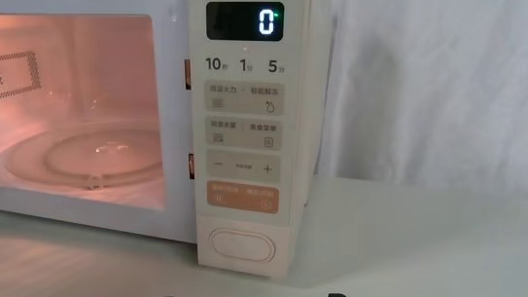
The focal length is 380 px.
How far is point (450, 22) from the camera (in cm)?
51.3
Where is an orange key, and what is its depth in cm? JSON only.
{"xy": [243, 200], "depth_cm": 30.7}
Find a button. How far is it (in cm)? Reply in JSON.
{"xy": [241, 244], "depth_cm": 32.6}
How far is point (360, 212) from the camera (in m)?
0.461
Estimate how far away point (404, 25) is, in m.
0.530
